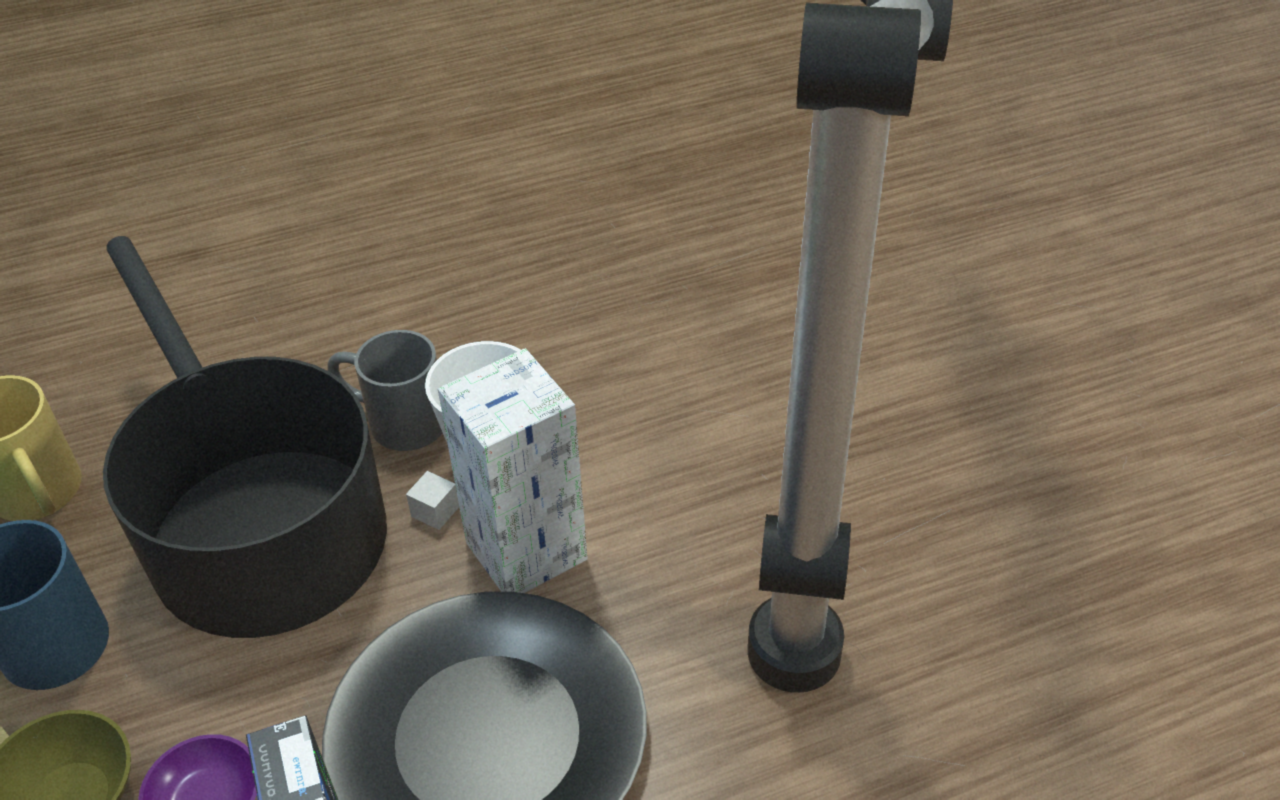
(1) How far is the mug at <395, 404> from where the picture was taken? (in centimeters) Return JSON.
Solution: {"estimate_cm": 114.0}
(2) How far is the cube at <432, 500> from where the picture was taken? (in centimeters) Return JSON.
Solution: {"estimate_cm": 110.5}
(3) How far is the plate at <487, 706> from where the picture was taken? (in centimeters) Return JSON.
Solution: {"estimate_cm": 99.9}
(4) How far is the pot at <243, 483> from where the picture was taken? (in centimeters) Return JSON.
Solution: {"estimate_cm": 115.5}
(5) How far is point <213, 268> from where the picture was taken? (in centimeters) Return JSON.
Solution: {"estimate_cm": 136.0}
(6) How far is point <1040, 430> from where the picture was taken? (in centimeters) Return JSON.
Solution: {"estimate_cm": 118.3}
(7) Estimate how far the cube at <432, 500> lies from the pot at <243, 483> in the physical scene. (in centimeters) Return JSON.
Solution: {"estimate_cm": 17.8}
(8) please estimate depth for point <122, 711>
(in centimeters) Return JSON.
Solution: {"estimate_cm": 100.7}
